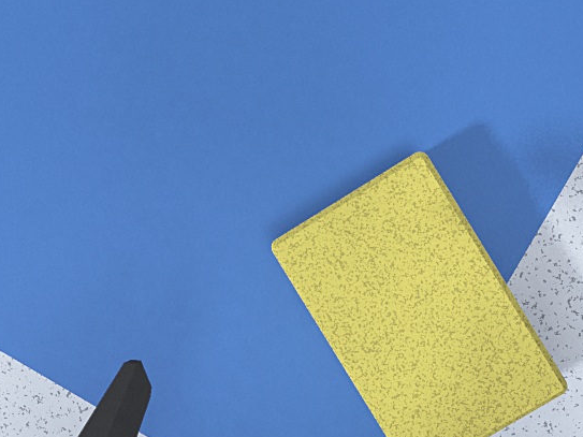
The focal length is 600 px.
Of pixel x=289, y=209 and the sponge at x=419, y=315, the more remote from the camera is pixel x=289, y=209.
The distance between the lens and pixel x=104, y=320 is 23.0 centimetres.
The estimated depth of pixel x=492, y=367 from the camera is 18.4 centimetres.
